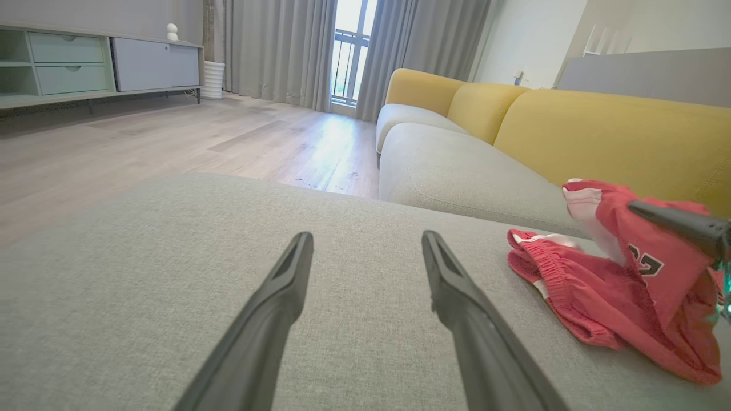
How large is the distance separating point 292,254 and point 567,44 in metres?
2.190

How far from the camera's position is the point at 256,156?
1.613 metres

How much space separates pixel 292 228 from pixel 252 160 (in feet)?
4.535

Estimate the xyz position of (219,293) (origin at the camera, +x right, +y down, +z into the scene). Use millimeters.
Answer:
(-116, 60, 221)

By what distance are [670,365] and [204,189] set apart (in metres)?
0.535

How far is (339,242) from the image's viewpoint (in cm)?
31.0

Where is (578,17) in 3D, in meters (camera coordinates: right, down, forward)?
(1.219, -1.148, 1.519)

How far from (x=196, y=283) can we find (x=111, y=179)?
1.238m

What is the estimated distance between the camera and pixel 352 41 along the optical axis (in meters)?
3.412

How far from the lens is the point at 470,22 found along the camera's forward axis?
312.8 cm

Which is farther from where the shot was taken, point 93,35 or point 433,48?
point 433,48

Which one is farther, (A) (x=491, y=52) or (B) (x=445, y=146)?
(A) (x=491, y=52)

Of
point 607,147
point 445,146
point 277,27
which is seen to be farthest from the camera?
point 277,27

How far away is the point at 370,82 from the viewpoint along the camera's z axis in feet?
11.331

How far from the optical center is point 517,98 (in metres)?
1.498

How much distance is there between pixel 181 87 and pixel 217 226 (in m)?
2.643

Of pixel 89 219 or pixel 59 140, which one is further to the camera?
pixel 59 140

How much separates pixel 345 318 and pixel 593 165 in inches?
39.64

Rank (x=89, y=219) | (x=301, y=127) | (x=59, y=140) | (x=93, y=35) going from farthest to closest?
(x=301, y=127) > (x=93, y=35) > (x=59, y=140) > (x=89, y=219)

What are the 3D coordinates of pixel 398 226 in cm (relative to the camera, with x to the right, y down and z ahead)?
(4.5, 1.2, 37.1)

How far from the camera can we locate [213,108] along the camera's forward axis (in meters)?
2.525

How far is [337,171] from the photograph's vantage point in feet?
5.517

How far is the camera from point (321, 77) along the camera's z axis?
11.266 ft
